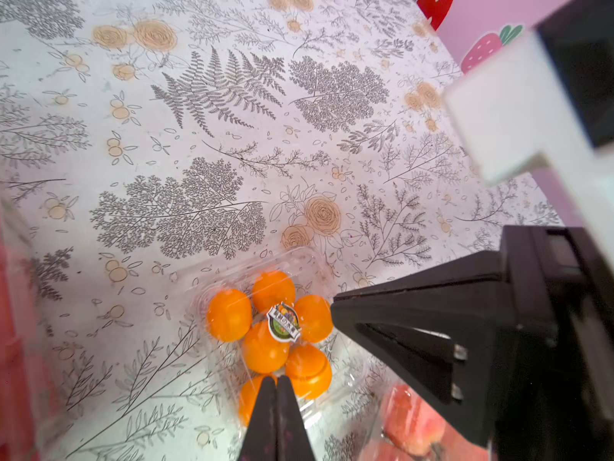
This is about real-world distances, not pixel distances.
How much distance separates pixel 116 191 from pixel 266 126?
148 millimetres

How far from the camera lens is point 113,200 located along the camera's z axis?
0.178m

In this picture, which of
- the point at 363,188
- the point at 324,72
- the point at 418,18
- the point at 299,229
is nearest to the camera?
the point at 299,229

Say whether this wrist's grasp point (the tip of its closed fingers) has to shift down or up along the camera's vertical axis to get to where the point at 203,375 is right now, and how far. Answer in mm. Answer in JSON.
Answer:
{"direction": "down", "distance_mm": 38}

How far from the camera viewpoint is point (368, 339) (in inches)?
5.10

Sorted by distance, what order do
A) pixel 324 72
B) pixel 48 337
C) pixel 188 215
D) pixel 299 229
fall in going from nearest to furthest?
pixel 48 337 < pixel 188 215 < pixel 299 229 < pixel 324 72

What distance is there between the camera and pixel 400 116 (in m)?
0.358

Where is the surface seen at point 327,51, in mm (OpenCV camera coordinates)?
(24, -217, 346)

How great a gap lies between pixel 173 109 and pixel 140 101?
2.7 centimetres

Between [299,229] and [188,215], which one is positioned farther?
[299,229]

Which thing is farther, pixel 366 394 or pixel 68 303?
pixel 366 394

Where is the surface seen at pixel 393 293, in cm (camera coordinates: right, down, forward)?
(3.7, 2.7, 11.8)

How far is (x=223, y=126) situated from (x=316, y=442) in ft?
0.839

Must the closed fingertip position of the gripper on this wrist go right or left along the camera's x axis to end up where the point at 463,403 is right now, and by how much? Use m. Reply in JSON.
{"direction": "right", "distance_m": 0.065}

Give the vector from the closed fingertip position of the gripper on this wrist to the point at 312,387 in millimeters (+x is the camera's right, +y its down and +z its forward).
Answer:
(14, 40, 70)

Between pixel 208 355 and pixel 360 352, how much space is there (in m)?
0.122

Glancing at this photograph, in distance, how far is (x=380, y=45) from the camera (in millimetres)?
402

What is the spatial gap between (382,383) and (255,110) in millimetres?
263

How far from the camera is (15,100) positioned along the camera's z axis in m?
0.173

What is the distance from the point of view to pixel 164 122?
0.217 metres

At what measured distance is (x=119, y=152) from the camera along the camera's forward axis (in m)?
0.192

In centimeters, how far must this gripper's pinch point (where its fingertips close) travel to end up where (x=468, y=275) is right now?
8.2

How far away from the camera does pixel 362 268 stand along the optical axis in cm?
25.1

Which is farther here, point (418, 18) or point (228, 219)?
point (418, 18)

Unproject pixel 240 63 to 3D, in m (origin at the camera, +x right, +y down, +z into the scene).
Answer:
(-0.074, -0.169, 0.278)

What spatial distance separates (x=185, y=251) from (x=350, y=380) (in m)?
0.159

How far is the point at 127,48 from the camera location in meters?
0.227
